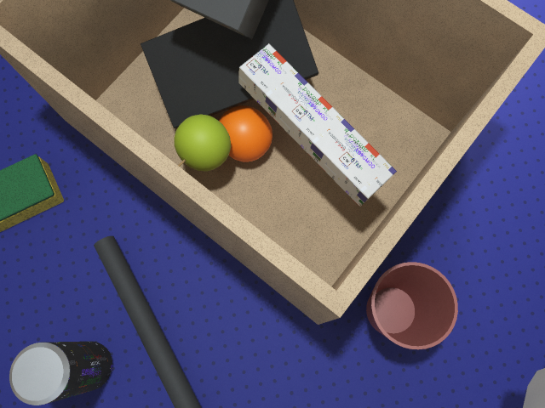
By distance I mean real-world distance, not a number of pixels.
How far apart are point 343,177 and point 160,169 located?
18.6 cm

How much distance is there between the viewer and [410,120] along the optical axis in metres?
0.66

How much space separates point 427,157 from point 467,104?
86 millimetres

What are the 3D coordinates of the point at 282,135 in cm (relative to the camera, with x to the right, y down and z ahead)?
(1.2, -8.4, 65.4)

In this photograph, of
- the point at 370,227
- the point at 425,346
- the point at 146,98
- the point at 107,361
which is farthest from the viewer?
the point at 146,98

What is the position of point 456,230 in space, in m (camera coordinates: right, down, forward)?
(0.216, 0.032, 0.626)

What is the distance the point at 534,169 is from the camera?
0.64m

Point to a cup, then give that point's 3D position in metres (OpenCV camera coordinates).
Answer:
(413, 306), at (0.160, 0.116, 0.601)

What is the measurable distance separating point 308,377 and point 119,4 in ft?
1.52

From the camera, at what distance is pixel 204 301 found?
60.9cm

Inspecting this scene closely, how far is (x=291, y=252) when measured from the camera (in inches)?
24.35

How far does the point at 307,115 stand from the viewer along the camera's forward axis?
0.52 m

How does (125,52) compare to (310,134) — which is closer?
(310,134)

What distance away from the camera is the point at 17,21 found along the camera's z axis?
0.48 meters

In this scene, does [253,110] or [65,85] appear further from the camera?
[253,110]

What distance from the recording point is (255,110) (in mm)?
604

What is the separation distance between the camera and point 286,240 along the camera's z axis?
0.62 meters

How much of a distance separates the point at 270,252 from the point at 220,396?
25.9 centimetres
